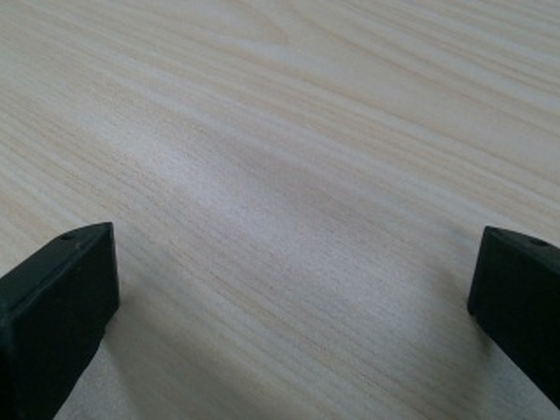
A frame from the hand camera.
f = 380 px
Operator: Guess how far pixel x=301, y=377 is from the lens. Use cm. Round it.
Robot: 9 cm
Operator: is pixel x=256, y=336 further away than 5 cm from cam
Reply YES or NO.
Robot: YES
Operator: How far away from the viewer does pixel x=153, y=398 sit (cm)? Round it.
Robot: 9 cm
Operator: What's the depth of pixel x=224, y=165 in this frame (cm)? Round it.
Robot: 12 cm
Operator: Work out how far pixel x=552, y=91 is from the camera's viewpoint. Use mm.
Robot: 140 mm
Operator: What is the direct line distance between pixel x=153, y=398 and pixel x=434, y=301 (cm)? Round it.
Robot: 8 cm
